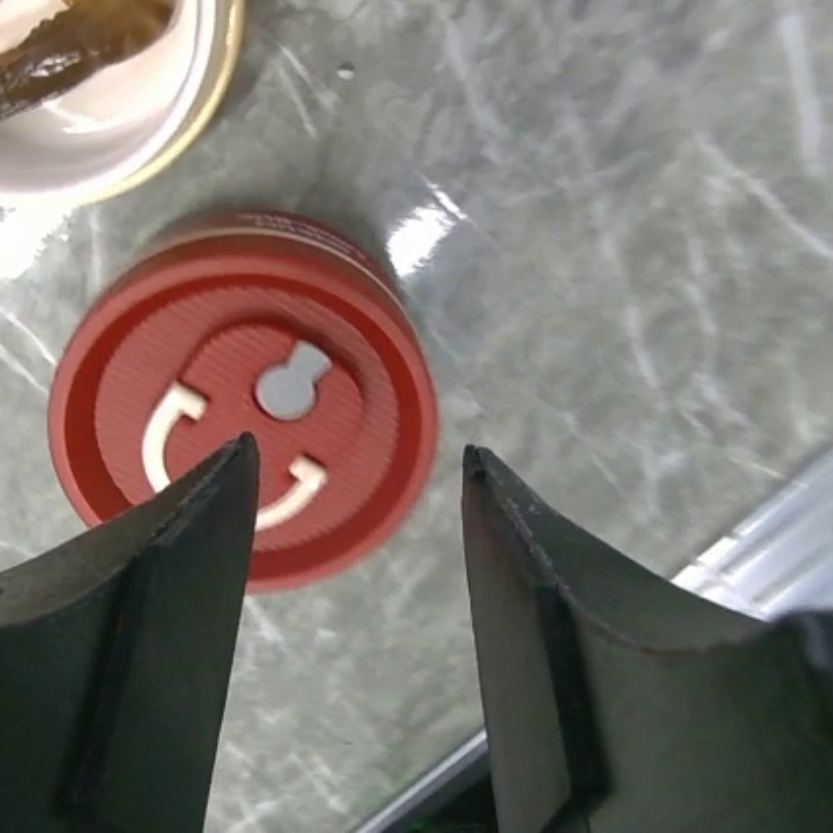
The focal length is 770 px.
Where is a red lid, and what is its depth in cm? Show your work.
Position in the image: (255, 324)
Edges: (80, 323), (429, 464)
Span in the image = sqrt((429 - 80)**2 + (464 - 323)**2) = 376 px
True span ~ 11.0 cm
Distance from the camera = focal length * true span / span in the image = 770 * 11.0 / 376 = 22.5 cm
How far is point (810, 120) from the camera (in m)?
0.27
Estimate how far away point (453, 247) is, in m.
0.28
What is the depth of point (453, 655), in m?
0.37
